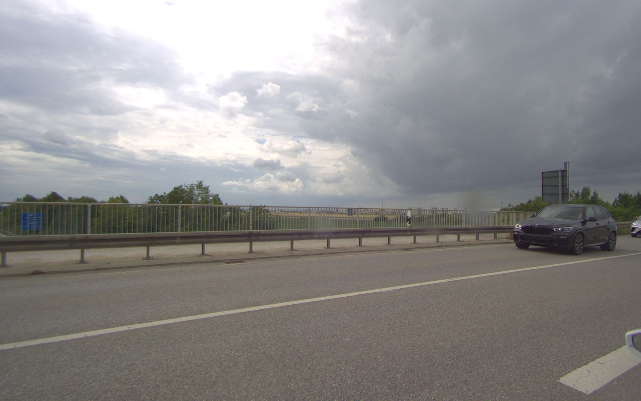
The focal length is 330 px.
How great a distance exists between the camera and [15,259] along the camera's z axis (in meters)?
7.11

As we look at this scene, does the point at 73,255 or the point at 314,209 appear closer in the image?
the point at 73,255

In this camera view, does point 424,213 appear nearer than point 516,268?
No

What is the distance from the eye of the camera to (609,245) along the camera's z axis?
13.1 metres

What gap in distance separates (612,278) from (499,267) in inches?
85.0

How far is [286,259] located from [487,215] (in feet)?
52.6

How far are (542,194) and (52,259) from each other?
36.2 meters

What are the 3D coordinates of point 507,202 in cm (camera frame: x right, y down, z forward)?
(1696, -2, 3020)

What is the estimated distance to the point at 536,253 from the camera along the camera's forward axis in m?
11.2

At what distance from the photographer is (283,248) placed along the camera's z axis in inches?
394

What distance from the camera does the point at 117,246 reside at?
9.47 m

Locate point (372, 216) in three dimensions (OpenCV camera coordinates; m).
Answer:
(2.33, 0.59, 15.37)

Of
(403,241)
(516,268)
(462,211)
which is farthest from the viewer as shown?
(462,211)

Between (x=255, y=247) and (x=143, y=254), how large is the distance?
2981 millimetres

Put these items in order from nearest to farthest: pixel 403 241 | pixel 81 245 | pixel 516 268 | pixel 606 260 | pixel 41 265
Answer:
1. pixel 41 265
2. pixel 81 245
3. pixel 516 268
4. pixel 606 260
5. pixel 403 241

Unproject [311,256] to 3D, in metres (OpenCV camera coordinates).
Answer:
(-0.30, 1.39, 8.82)

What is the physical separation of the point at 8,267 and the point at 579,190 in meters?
54.8

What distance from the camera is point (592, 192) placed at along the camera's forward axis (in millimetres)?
43058

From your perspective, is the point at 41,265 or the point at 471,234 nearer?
the point at 41,265

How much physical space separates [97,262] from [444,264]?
317 inches

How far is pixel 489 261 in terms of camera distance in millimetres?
8941

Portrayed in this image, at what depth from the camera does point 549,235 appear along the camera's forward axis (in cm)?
1164

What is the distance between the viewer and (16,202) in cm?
898
